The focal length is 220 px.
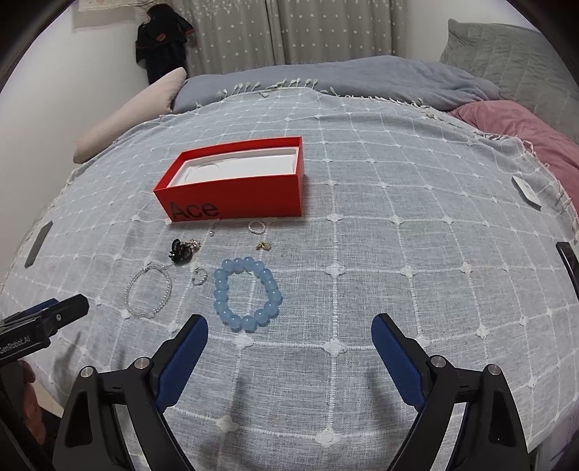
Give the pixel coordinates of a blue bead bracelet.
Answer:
[219, 293]

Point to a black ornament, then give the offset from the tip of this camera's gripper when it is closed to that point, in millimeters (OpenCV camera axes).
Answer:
(180, 249), offset (-120, -43, 92)

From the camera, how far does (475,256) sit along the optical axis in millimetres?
187

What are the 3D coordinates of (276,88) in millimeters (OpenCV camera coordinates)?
(-48, -588, 627)

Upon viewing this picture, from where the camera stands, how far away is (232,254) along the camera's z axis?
226mm

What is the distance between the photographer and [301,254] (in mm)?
215

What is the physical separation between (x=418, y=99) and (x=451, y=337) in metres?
0.838

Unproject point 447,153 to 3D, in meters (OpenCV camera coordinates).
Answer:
(0.319, -0.207, 0.335)

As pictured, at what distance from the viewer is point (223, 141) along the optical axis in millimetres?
416

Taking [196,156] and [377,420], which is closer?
[377,420]

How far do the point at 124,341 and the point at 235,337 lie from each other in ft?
0.411

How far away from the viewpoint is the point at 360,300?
17.9 centimetres

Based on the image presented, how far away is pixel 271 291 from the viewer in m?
0.191

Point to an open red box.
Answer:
(246, 203)

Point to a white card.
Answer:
(526,191)

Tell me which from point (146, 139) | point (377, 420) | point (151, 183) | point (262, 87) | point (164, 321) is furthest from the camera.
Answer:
point (262, 87)

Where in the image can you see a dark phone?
(38,242)

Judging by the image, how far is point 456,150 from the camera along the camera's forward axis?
0.342m

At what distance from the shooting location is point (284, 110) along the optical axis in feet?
1.733

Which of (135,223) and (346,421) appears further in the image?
(135,223)

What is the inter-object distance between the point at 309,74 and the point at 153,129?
0.626m

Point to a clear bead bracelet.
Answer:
[127, 298]

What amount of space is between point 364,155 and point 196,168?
263 millimetres
